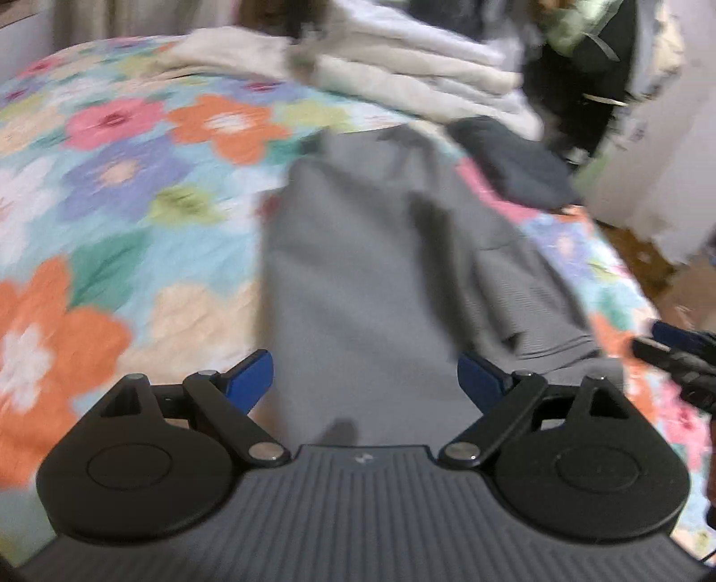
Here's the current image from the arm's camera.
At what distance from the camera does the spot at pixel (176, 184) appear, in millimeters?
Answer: ~276 millimeters
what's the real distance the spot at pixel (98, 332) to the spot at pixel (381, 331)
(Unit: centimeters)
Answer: ~20 centimeters
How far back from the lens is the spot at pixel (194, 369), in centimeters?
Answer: ~18 centimeters
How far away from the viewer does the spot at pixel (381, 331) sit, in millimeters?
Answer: ~233 millimeters
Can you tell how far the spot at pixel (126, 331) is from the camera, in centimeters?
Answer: ~18 centimeters
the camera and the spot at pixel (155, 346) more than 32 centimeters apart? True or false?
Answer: False
